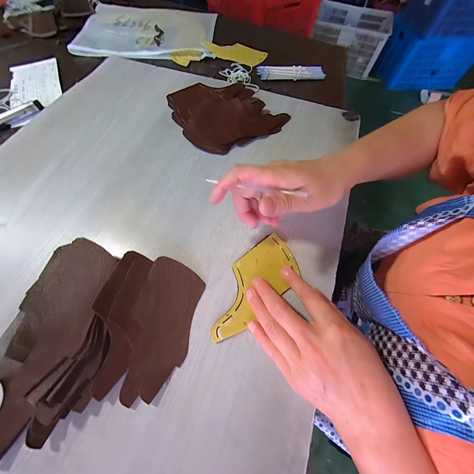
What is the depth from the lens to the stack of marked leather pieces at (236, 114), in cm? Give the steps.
Opposite edges: (171, 117), (290, 117)
Physical size parallel to the image plane ~ 21.3 cm
Size in pixels = 290 - 171 = 119 px
Focal length ~ 210 px
Depth = focal length * physical size / size in pixels = 210 * 21.3 / 119 = 37.6 cm
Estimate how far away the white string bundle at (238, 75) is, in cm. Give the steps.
Opposite edges: (218, 72), (258, 85)
Physical size parallel to the image plane ~ 9.0 cm
Size in pixels = sqrt((258 - 218)**2 + (85 - 72)**2) = 42 px
Depth = focal length * physical size / size in pixels = 210 * 9.0 / 42 = 45.0 cm
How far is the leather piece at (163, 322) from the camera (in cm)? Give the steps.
Opposite edges: (170, 258), (129, 406)
Physical size parallel to the image plane ~ 17.2 cm
Size in pixels = sqrt((170 - 129)**2 + (406 - 258)**2) = 154 px
Depth = focal length * physical size / size in pixels = 210 * 17.2 / 154 = 23.5 cm
